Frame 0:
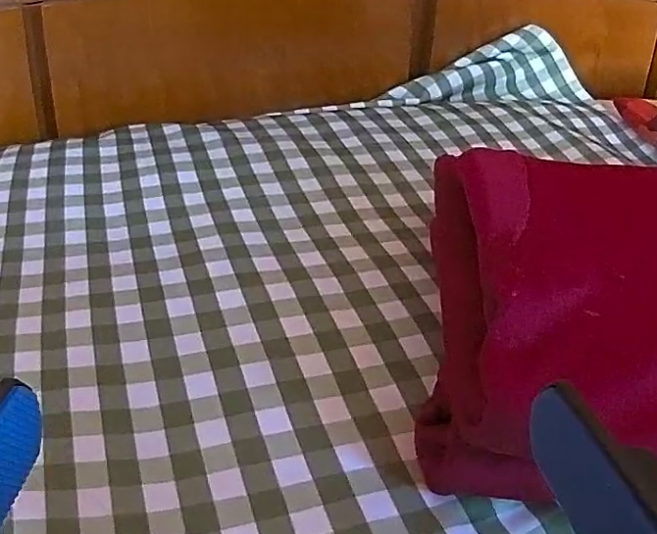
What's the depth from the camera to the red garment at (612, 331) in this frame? 10.1 inches
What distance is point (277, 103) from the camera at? 23.8 inches
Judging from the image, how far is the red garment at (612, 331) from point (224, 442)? 7.3 inches
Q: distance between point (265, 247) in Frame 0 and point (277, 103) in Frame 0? 10.2 inches
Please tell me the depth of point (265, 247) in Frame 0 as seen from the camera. 15.6 inches
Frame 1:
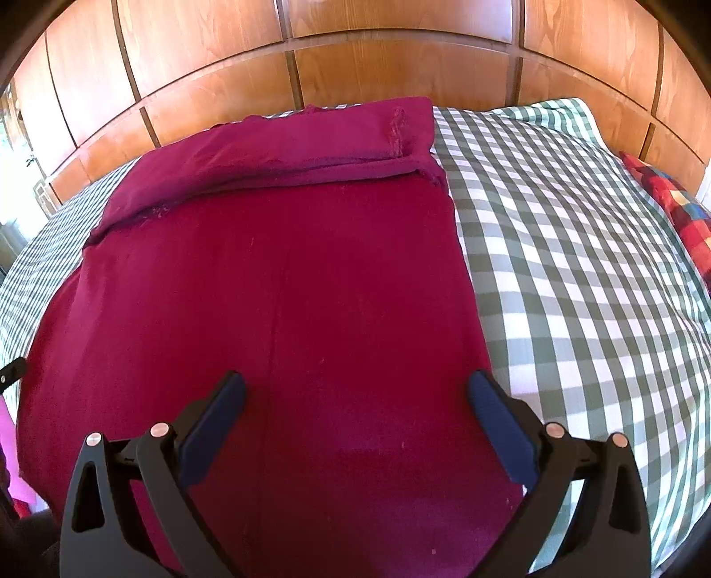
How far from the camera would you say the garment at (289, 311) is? 5.5 inches
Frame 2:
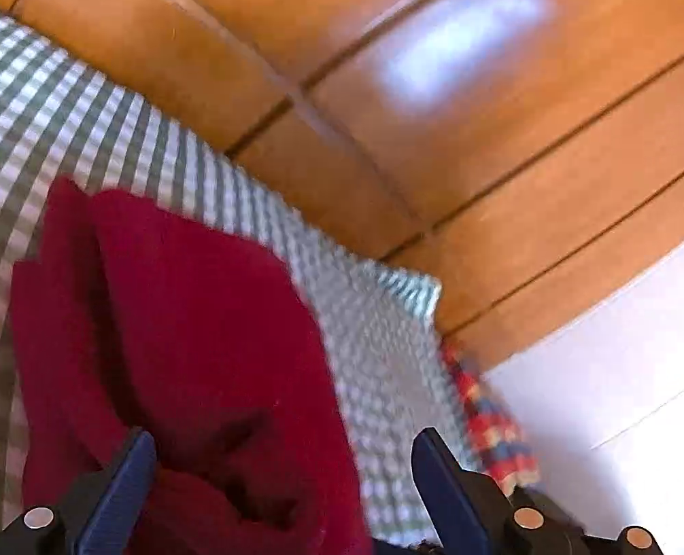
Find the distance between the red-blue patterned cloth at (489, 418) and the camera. 32.0 inches
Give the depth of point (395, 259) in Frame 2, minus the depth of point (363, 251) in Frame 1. 28.0 inches
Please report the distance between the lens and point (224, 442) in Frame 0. 10.7 inches
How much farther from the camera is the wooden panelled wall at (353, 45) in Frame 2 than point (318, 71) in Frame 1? 6.7 inches
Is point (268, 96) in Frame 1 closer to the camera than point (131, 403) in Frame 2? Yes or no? no
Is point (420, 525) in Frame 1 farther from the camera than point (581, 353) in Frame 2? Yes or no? no
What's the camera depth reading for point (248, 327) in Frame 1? 5.4 inches
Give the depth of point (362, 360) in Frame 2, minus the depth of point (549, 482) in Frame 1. 19.7 inches
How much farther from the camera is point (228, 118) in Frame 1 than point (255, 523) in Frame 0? 7.6 inches
